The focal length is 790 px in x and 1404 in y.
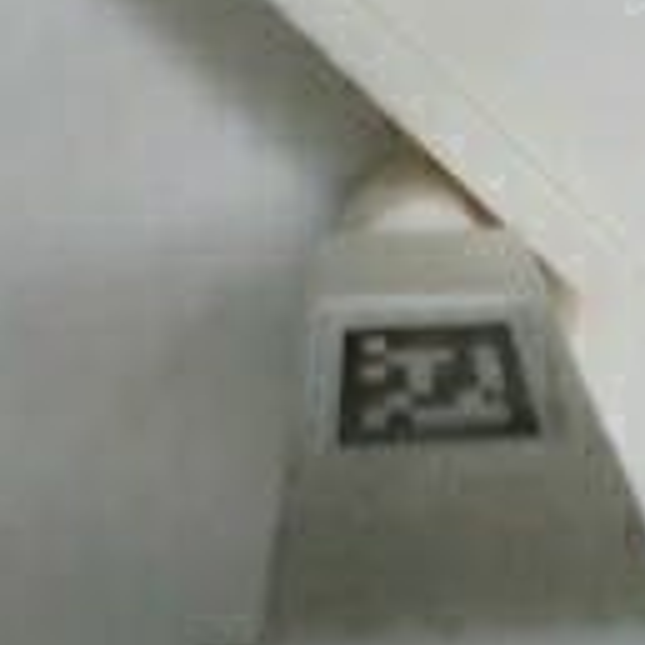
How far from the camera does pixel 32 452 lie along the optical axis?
149 millimetres

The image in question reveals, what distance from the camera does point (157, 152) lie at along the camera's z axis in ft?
0.463

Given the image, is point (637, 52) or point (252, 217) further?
point (252, 217)

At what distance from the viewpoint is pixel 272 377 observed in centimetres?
14.6

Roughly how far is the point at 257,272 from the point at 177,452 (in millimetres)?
24

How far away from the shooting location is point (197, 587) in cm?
15.2

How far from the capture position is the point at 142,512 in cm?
15.0

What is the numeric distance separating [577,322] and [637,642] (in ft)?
0.191

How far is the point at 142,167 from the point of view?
14.1cm

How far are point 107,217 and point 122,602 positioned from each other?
0.134 ft

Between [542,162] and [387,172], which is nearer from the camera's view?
[542,162]

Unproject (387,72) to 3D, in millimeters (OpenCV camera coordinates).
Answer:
(9, -20, 111)

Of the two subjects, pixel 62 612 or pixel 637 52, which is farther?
pixel 62 612

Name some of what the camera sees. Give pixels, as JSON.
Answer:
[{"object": "leg", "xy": [442, 487]}]

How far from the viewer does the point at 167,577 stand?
5.97 inches

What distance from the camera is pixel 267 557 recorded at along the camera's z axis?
0.493 ft

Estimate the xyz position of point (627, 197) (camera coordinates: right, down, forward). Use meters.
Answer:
(0.044, -0.010, 0.112)
